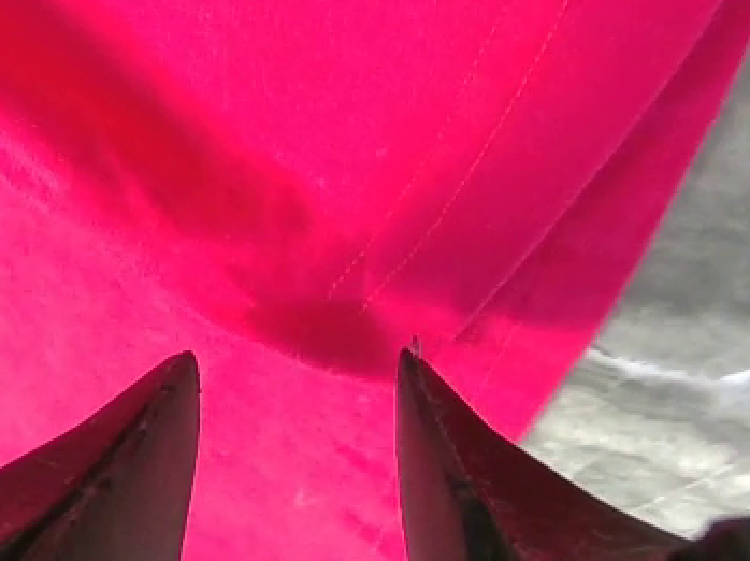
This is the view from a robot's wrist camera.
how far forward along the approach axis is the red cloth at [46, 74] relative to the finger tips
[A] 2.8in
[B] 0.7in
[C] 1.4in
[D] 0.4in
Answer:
[C]
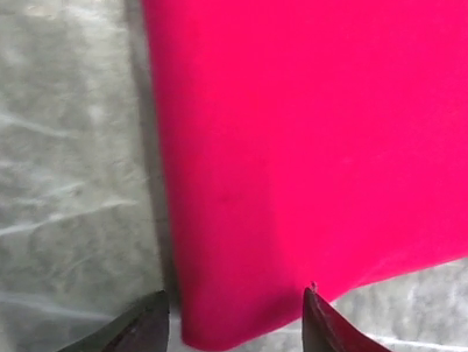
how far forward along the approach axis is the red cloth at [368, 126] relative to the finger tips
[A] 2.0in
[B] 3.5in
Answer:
[A]
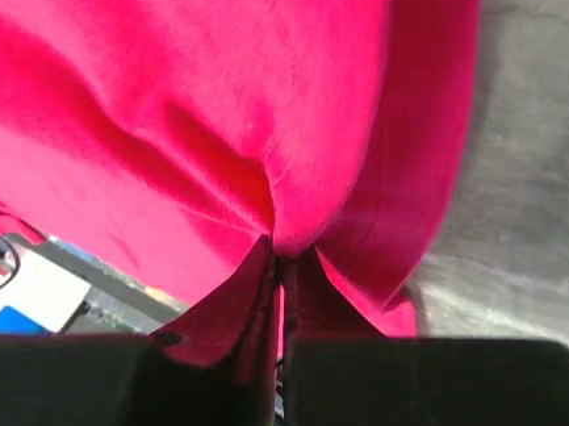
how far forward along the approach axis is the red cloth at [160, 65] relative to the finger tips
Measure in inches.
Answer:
0.4in
